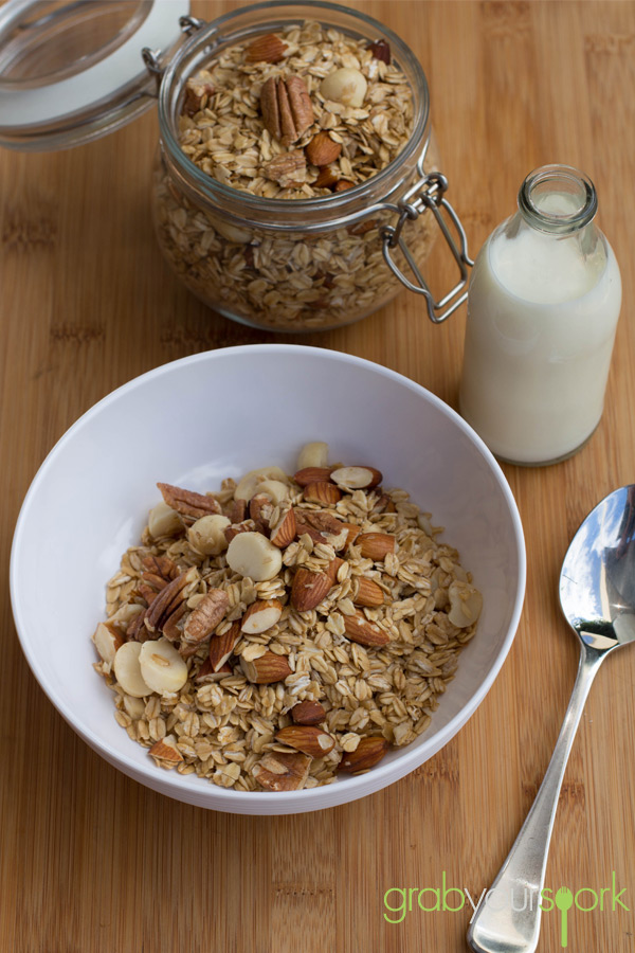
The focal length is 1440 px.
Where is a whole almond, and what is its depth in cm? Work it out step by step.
Location: (307, 739)
Opposite edges: (276, 732), (334, 745)
Size in the image = sqrt((334 - 276)**2 + (745 - 732)**2) = 59 px
Real size ~ 1.8 cm
Distance = focal length * real size / size in the image = 1440 * 1.8 / 59 = 43.9 cm
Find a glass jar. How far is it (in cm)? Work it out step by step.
Location: (542, 322)
Opposite edges: (525, 464), (561, 165)
Size in the image = sqrt((561 - 525)**2 + (464 - 165)**2) = 301 px
Real size ~ 9.7 cm
Distance = focal length * real size / size in the image = 1440 * 9.7 / 301 = 46.4 cm
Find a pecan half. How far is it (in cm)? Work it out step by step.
Location: (286, 108)
Opposite edges: (283, 79), (290, 144)
Size in the image = sqrt((290 - 283)**2 + (144 - 79)**2) = 65 px
Real size ~ 2.2 cm
Distance = focal length * real size / size in the image = 1440 * 2.2 / 65 = 48.7 cm
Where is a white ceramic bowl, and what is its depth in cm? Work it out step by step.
Location: (235, 442)
Opposite edges: (11, 564), (506, 484)
Size in the image = sqrt((506 - 11)**2 + (564 - 484)**2) = 501 px
Real size ~ 17.1 cm
Distance = focal length * real size / size in the image = 1440 * 17.1 / 501 = 49.1 cm
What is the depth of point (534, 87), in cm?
59.6
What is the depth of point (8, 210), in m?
0.586
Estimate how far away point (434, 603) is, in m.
0.475
